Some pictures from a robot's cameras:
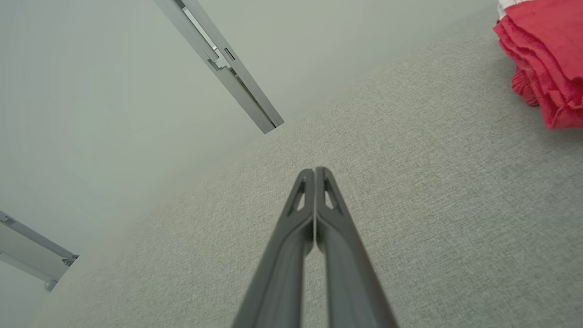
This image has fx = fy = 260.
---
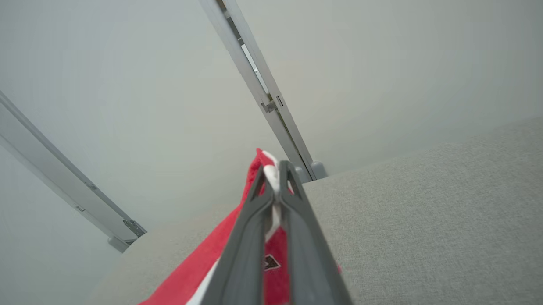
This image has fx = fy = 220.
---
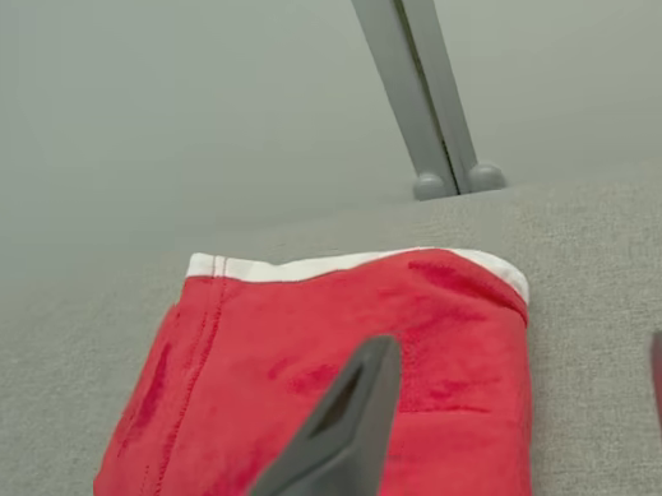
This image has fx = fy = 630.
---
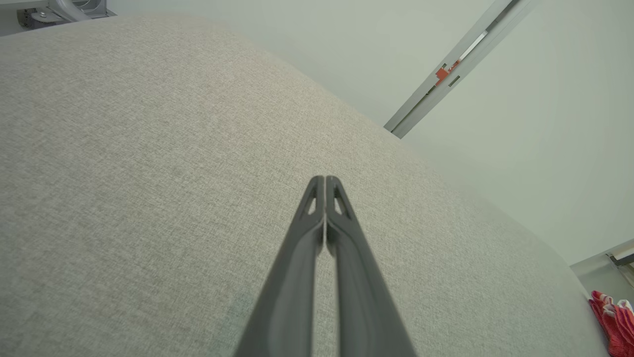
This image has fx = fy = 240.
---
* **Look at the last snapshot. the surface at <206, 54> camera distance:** 0.311 metres.
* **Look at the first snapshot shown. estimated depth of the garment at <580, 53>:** 0.157 metres.
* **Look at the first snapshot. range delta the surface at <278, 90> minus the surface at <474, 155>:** 0.544 metres.
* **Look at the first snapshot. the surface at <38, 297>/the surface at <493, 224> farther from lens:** The surface at <38, 297>.
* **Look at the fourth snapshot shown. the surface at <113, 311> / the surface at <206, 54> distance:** 0.296 metres.
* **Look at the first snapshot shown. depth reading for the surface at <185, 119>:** 0.786 metres.
